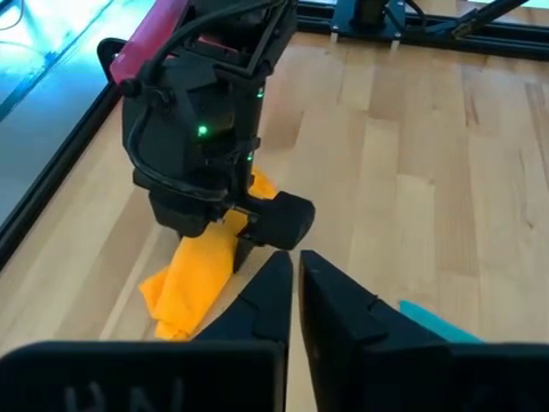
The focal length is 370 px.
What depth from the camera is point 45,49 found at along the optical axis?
2138 mm

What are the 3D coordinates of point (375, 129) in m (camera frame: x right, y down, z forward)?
(0.145, -0.109, 0.541)

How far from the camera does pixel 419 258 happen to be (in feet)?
1.387

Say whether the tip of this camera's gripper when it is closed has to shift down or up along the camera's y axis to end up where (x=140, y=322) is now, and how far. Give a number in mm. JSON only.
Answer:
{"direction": "down", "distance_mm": 99}

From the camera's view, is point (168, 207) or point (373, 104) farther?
point (373, 104)

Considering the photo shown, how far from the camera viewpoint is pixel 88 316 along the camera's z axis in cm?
37.5

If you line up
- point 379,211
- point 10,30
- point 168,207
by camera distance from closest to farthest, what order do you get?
point 168,207, point 379,211, point 10,30

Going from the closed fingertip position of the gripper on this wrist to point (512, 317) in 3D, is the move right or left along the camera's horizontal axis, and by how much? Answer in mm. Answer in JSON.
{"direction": "right", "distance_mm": 239}

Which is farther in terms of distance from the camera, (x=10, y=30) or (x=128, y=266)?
(x=10, y=30)

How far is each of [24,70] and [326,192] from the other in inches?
89.43

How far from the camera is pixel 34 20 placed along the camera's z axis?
7.654ft

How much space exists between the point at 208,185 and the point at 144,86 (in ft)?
0.283

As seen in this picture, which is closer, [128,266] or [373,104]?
[128,266]

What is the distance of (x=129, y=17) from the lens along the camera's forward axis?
234.4 centimetres

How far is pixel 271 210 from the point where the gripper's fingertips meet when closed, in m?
0.239

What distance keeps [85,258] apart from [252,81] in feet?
0.948

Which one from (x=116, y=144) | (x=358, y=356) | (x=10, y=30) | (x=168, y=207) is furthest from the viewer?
(x=10, y=30)

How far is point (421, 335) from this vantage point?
0.209ft

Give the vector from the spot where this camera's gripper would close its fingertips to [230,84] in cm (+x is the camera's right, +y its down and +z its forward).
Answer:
(-3.7, -10.9, 15.9)

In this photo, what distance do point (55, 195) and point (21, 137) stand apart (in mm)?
1590

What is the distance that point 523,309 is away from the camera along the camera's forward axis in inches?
15.40

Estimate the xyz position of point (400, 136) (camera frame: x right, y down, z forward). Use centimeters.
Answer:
(17.8, -9.8, 53.4)

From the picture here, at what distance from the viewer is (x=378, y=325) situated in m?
0.066

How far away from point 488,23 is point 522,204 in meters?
0.339

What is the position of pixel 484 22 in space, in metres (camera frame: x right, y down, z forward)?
(0.344, -0.301, 0.622)

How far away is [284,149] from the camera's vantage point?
0.516 m

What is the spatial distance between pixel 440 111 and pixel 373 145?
13.3 cm
